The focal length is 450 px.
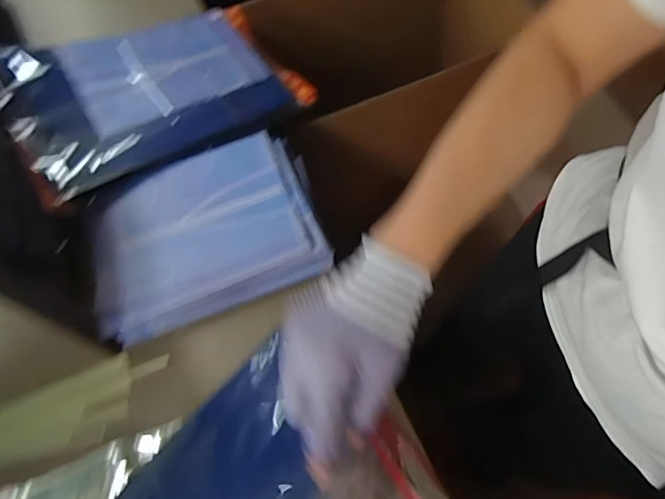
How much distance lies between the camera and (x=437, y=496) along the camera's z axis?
1.524 ft

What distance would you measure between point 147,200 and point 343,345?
0.494 m

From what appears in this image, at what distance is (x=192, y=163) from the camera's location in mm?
696

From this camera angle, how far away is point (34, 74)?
737mm

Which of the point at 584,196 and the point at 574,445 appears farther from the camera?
the point at 574,445

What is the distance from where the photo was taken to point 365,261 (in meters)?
0.305

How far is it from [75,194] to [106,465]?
36.4 centimetres

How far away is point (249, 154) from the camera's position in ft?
2.268

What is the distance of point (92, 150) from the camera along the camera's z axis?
2.238 ft

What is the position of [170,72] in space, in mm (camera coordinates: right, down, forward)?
(-266, -291, 783)

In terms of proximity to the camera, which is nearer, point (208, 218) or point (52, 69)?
point (208, 218)

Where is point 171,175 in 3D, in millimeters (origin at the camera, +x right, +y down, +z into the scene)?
(-237, -108, 691)

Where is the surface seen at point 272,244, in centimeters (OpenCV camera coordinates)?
(-7.9, -0.6, 60.9)

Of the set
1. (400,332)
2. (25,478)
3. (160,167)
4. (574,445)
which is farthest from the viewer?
(574,445)

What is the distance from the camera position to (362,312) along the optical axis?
29.0cm

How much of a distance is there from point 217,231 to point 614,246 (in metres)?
0.491

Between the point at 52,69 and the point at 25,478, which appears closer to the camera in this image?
the point at 25,478

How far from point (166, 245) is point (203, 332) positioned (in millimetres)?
137

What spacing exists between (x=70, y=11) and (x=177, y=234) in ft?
2.882

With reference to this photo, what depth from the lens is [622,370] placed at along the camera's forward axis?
340 millimetres

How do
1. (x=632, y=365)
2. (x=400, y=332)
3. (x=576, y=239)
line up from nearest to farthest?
(x=400, y=332), (x=632, y=365), (x=576, y=239)

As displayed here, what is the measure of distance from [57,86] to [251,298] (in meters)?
0.467

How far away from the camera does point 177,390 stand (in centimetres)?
57.7
